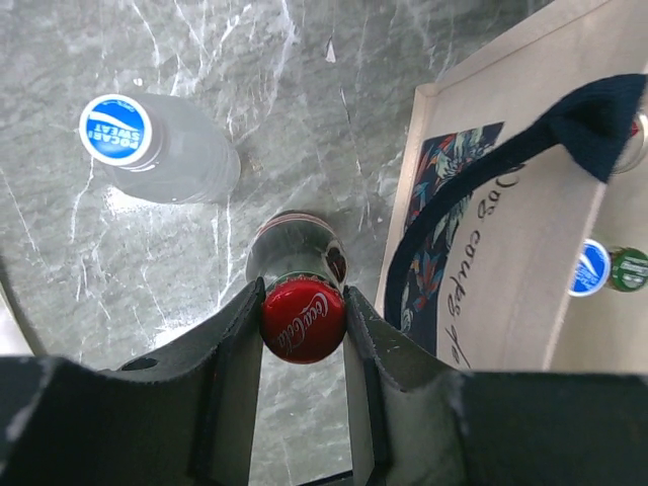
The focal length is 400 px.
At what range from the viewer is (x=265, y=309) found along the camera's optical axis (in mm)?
124

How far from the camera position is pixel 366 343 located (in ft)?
0.299

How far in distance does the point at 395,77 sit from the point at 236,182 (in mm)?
182

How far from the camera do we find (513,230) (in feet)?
0.590

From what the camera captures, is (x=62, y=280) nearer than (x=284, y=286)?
No

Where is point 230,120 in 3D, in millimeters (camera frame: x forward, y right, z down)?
(367, -86, -116)

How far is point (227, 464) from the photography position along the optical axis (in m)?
0.090

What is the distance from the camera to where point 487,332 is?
0.600 feet

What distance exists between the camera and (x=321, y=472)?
420 millimetres

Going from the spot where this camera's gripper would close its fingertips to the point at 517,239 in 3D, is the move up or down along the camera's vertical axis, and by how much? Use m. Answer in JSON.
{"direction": "up", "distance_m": 0.020}

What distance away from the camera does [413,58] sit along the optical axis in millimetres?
377

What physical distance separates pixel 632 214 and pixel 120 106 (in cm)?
34.2

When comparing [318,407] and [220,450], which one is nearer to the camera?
[220,450]

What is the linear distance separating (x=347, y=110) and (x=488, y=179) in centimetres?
21.8

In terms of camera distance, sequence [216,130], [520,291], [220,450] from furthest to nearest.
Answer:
[216,130] > [520,291] > [220,450]

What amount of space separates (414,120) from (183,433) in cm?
37.0

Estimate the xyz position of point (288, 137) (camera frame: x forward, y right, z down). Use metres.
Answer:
(0.374, -0.033, -0.102)

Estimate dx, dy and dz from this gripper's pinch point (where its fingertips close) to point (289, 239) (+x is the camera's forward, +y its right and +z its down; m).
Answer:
(0.054, -0.011, -0.021)

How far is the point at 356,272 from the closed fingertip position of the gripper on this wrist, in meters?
0.251

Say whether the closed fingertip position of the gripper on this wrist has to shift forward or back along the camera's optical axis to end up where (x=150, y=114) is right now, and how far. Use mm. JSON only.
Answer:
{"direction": "forward", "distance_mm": 20}

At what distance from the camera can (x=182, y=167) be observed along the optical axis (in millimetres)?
211

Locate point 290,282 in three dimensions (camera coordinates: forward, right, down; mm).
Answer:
(124, -10, 12)

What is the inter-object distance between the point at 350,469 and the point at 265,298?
1.214ft

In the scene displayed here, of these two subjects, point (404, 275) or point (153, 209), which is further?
point (153, 209)

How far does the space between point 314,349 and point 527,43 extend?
205 millimetres

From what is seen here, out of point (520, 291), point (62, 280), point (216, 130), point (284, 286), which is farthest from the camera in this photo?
point (62, 280)

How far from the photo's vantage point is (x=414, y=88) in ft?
1.250
